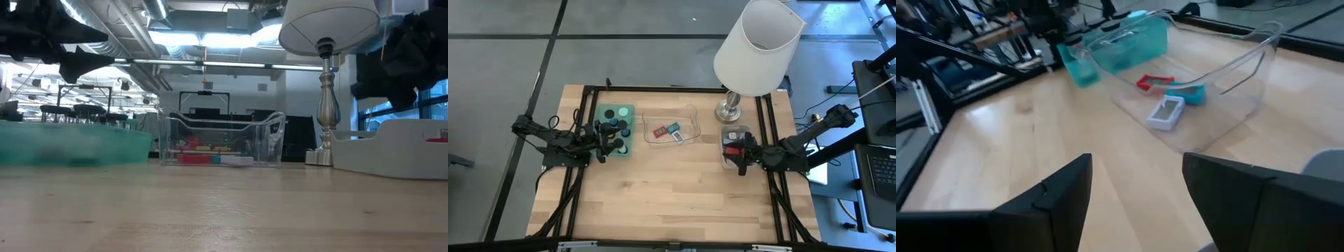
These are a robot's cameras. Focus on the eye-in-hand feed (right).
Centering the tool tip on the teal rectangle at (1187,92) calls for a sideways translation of 3.8 in to the right.
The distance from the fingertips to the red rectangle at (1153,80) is 13.2 in.
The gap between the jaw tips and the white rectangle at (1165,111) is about 9.5 in.
